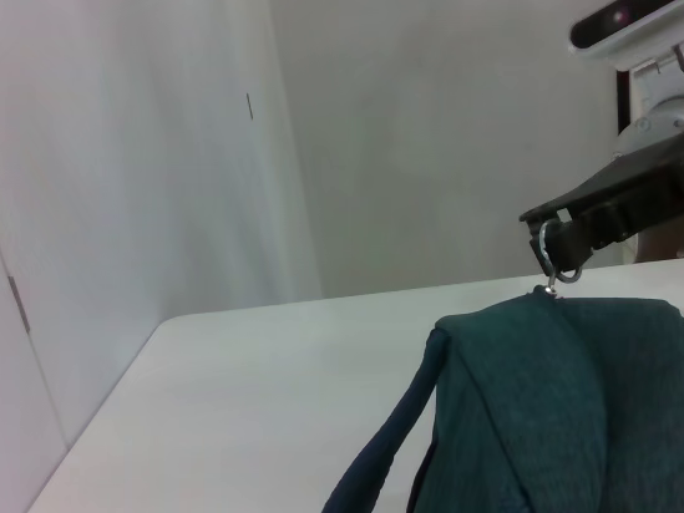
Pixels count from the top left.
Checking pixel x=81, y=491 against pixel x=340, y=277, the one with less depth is pixel x=81, y=491.
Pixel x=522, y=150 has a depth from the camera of 1.7 m.
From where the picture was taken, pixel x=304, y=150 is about 1.7 m away.
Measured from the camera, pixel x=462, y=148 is 1.7 m away.
